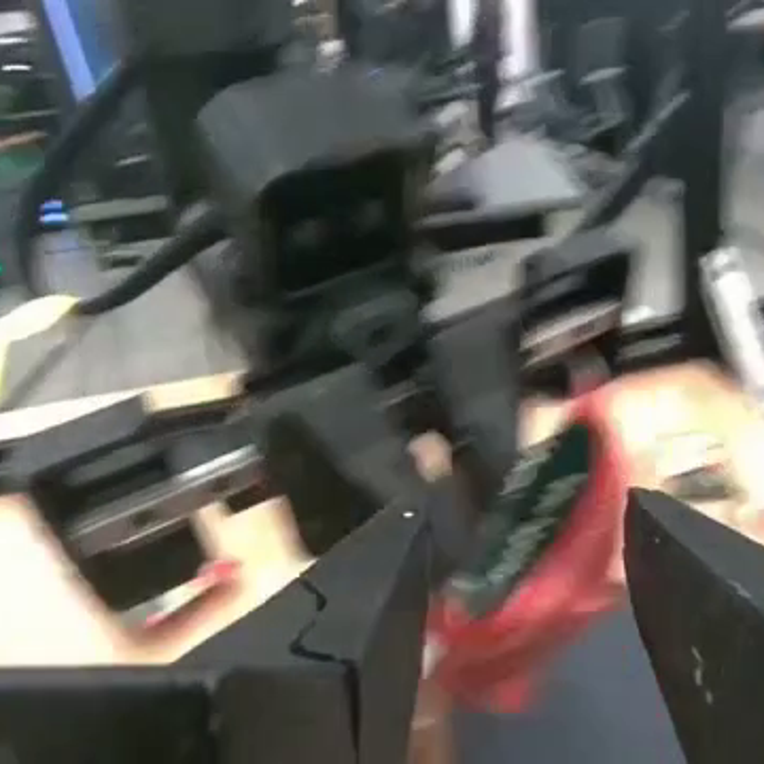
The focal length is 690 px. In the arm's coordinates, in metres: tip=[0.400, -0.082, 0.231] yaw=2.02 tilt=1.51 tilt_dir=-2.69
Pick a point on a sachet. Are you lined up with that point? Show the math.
Sachet: pixel (516, 554)
Where the gripper would land, going straight down: (532, 641)
Error right in the picture ≈ -0.001 m
Error up in the picture ≈ 0.014 m
Picture right, in the arm's axes = (cos(yaw), sin(yaw)) = (cos(2.02), sin(2.02)) = (-0.434, 0.901)
Picture up, in the arm's axes = (-sin(yaw), cos(yaw)) = (-0.901, -0.434)
Move = error right × picture right + error up × picture up = -0.001 × (-0.434, 0.901) + 0.014 × (-0.901, -0.434) = (-0.012, -0.007) m
Target = tip + move = (0.400, -0.082) + (-0.012, -0.007) = (0.388, -0.089) m
Length of the move = √((-0.012)² + (-0.007)²) = 0.014 m
Lined up (within 0.02 m)? 0.014 < 0.02, so yes
